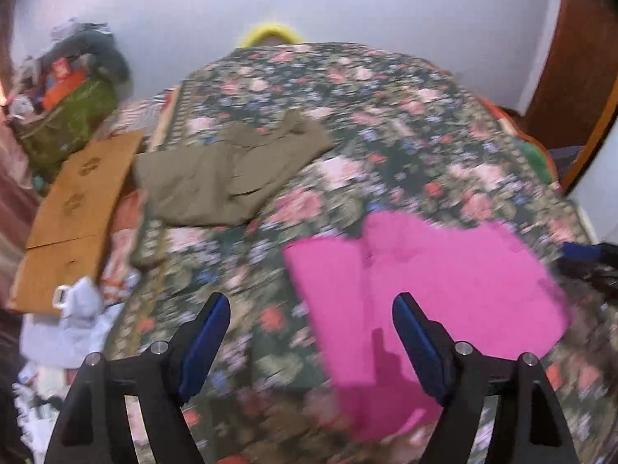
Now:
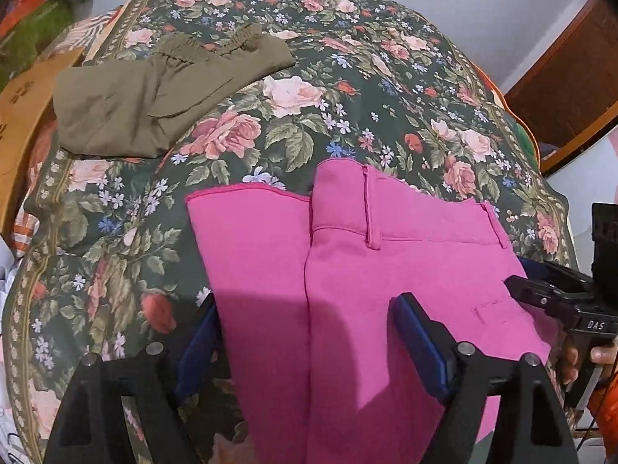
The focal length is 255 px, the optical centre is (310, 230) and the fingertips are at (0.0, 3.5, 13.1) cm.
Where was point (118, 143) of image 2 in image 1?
[209, 214]
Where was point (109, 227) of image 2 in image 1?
[207, 278]
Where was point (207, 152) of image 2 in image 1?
[290, 220]
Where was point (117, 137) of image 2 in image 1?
[207, 210]
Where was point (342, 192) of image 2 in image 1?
[380, 234]
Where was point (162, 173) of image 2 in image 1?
[257, 236]
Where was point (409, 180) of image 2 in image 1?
[432, 219]
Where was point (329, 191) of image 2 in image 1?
[372, 235]
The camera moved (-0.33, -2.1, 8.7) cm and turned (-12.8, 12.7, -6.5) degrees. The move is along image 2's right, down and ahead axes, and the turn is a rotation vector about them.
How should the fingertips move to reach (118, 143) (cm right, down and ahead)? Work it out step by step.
Match in image 1: (209, 214)
Lens distortion: too large to triangulate
Depth by eye ≈ 20.8 cm
Right of the camera ≈ -21.1 cm
Down from the camera ≈ -9.6 cm
Offset = (right, down, depth) − fingertips = (-21.1, -9.6, 20.8) − (0.0, 3.5, 13.1) = (-21.1, -13.1, 7.7) cm
Between the fingers? no
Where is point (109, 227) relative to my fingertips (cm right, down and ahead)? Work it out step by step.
Match in image 1: (207, 278)
Lens distortion: too large to triangulate
Depth by eye ≈ 20.0 cm
Right of the camera ≈ -20.6 cm
Down from the camera ≈ -0.3 cm
Offset = (right, down, depth) − fingertips = (-20.6, -0.3, 20.0) − (0.0, 3.5, 13.1) = (-20.6, -3.8, 6.9) cm
Between the fingers? no
